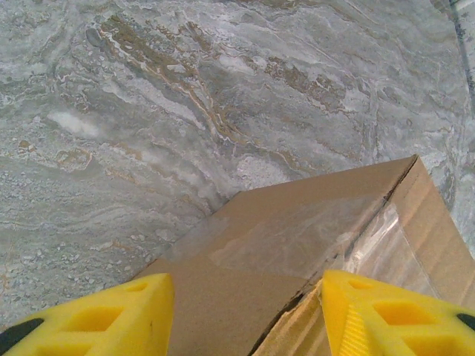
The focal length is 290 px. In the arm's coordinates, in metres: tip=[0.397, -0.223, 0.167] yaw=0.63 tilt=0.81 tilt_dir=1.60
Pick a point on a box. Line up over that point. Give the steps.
Box: at (246, 270)
Where the gripper would land: (145, 256)
Error right in the image: about 0.017 m
Error up in the image: about 0.001 m
Image right, in the arm's axes = (cos(yaw), sin(yaw)) = (cos(0.63), sin(0.63)) = (0.808, 0.589)
Image up, in the arm's axes = (-sin(yaw), cos(yaw)) = (-0.589, 0.808)
Move = error right * image right + error up * image up = 0.017 * (0.808, 0.589) + 0.001 * (-0.589, 0.808) = (0.013, 0.011) m
Goal = tip + move = (0.397, -0.223) + (0.013, 0.011) = (0.410, -0.212) m
Length of the move = sqrt(0.013^2 + 0.011^2) = 0.017 m
Lined up before moving (within 0.02 m)? 0.017 < 0.02, so yes
